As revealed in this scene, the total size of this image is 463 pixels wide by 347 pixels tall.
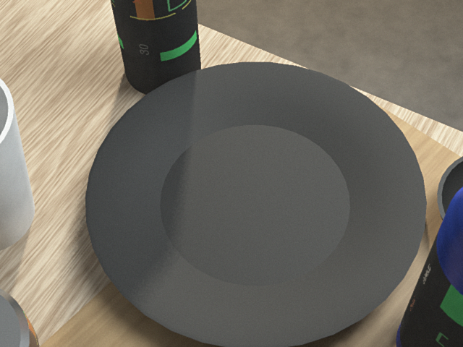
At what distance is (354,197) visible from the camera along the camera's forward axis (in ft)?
1.69

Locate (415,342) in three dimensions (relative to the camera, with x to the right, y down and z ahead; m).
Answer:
(0.102, 0.093, 0.417)

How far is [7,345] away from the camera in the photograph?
1.404 ft

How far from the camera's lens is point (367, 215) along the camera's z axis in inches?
19.77

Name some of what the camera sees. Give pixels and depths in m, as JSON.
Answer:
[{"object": "plate", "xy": [255, 205], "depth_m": 0.513}]

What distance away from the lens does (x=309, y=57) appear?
68.86 inches

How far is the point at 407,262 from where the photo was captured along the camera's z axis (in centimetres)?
47.0

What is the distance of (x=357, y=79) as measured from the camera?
1709 millimetres

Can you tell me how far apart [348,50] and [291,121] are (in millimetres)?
1254

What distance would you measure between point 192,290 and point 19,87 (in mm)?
228

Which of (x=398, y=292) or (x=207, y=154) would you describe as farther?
(x=207, y=154)

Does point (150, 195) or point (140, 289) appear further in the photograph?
point (150, 195)

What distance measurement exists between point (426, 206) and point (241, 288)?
132 millimetres

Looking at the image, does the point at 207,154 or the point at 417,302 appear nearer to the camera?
the point at 417,302

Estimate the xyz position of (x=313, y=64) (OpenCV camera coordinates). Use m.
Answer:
(0.189, -0.251, 1.736)

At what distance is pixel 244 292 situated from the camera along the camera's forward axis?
47.5 cm

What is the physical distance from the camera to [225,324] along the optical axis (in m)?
0.45

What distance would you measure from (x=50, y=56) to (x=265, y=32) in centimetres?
123.7
